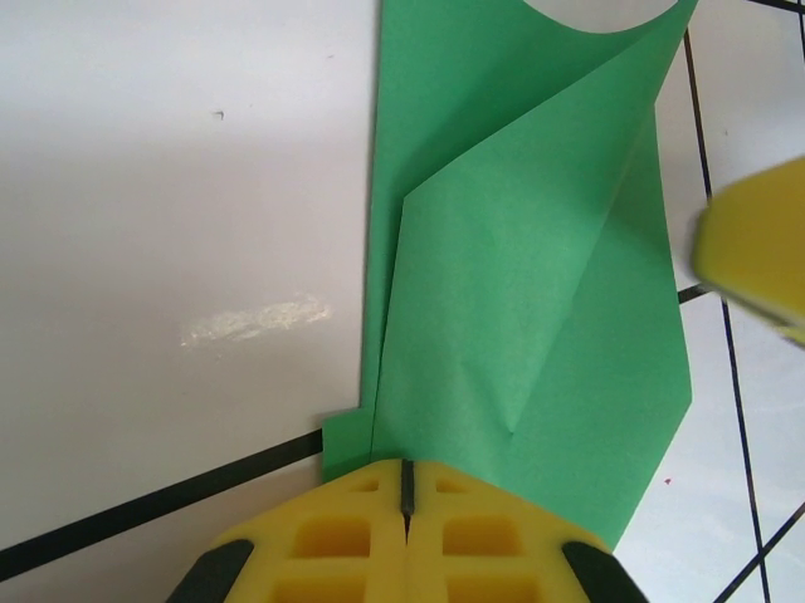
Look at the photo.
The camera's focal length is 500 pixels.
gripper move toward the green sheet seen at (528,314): 3 centimeters right, 2 centimeters up, 3 centimeters forward
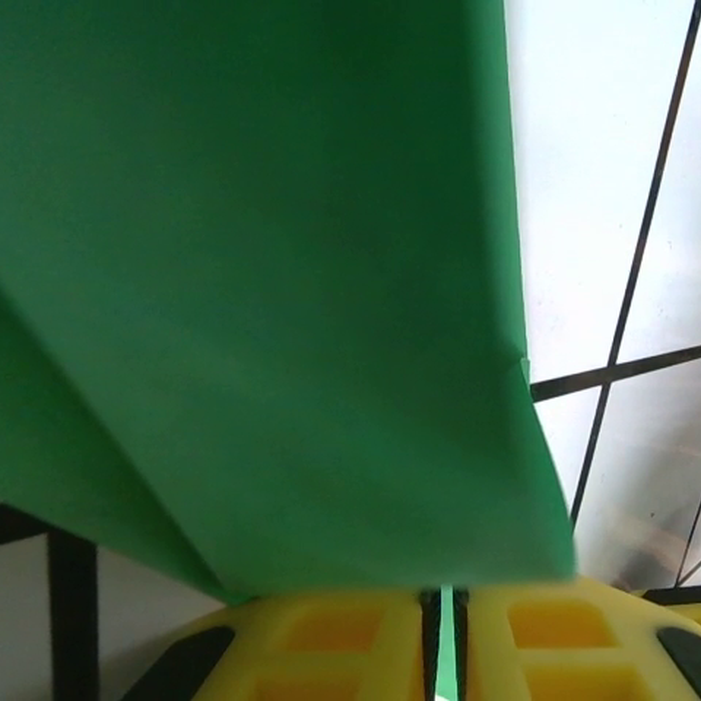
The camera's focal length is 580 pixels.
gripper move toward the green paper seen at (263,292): 2 centimeters left, 5 centimeters up, 1 centimeter back
